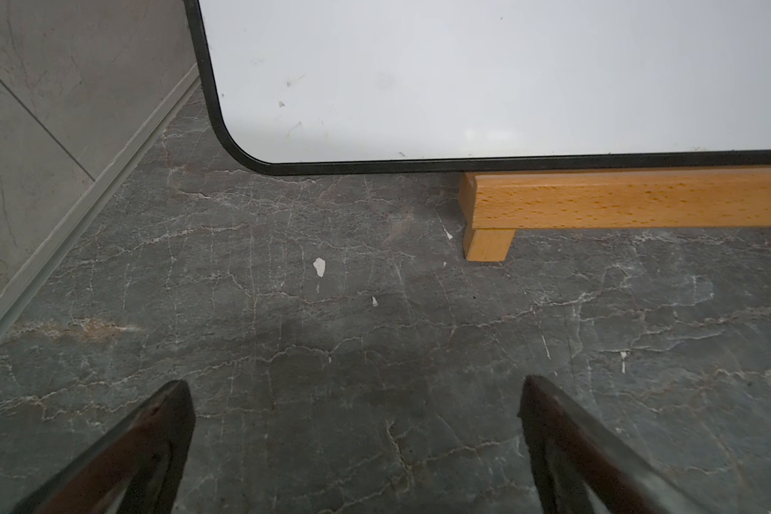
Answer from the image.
(1) Please tell me how far I should go up or down in the end effector's frame to center on the wooden stand near [647, 197]. Roughly is fine. Spell it out.
Solution: Four centimetres up.
(2) How far must the jaws travel forward to reach the level of the wooden stand near [647, 197]? Roughly is fine. Spell it out.
Solution: Five centimetres.
(3) State the lateral offset of the wooden stand near [647, 197] with respect to the gripper tips. Roughly is fine. Spell it out.
Solution: Eleven centimetres right.
